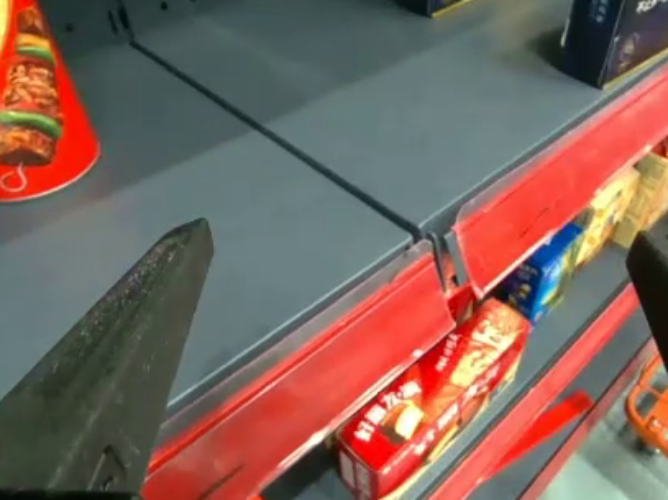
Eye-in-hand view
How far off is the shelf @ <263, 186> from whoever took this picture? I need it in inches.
11.0 in
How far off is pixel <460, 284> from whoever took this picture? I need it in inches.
10.0 in
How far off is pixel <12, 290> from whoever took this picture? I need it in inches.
9.4 in
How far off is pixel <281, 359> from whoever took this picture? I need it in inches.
8.1 in
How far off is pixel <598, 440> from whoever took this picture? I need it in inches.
42.0 in
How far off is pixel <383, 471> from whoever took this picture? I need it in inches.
19.1 in
